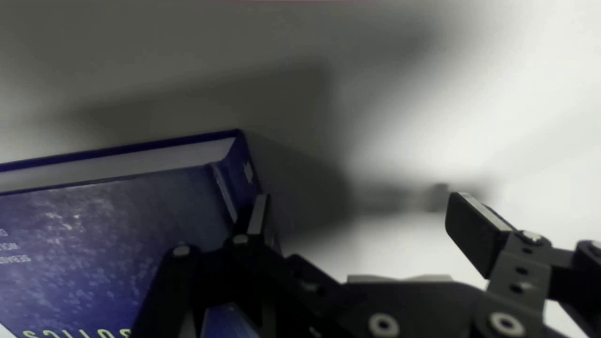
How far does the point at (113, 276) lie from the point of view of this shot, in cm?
Close to 16.9 centimetres.
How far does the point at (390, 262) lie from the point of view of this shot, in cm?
Close to 18.8 centimetres.
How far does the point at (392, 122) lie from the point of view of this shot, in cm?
Close to 14.2 centimetres.
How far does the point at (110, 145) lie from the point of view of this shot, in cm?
Close to 16.9 centimetres.
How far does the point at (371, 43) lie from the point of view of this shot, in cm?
Close to 12.6 centimetres.
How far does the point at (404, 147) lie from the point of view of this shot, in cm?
Close to 14.7 centimetres.
